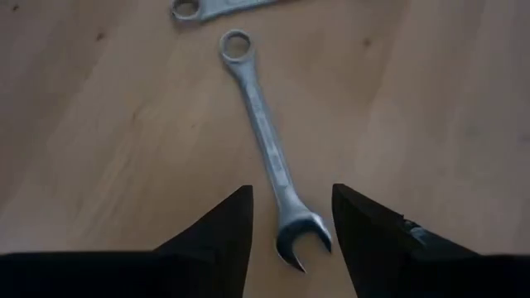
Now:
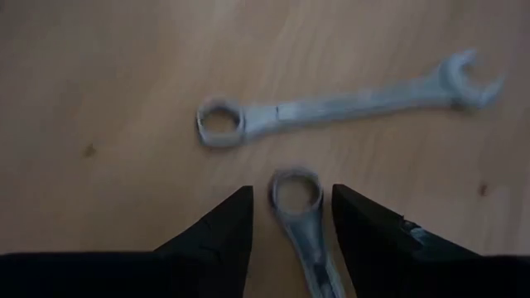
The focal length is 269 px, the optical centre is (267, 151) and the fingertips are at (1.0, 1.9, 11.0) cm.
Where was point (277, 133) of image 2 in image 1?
[227, 15]
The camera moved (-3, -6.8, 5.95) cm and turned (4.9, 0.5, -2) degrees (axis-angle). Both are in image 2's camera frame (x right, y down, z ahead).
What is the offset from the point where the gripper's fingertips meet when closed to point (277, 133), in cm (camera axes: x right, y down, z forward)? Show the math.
In image 1: (227, 15)
Lens distortion: small
Corrected for the turn = (227, 15) rotated by (-4.9, -0.5, 2) degrees = (230, 41)
Disparity in y = 41 − 133 = -92 px
Pixels from centre = 41 − 151 = -110 px
Depth = (focal length × move down − pixels from centre × move ahead) / disparity = (269 × (-6.8) − (-110) × 5.95) / (-92) = (-1829.2 − (-654.5)) / (-92) = -1174.7 / (-92) = 12.8 cm
Right of the camera = (x − centre x) × depth / focal length = (277 − 267) × 12.8 / 269 = 0.5 cm
Down from the camera = (y − centre y) × depth / focal length = (133 − 151) × 12.8 / 269 = -0.9 cm
Offset = (right, down, depth) − fingertips = (0.5, -0.9, 12.8) − (1.0, 1.9, 11.0) = (-0.5, -2.8, 1.8) cm
Is that point where the fingertips would close? no
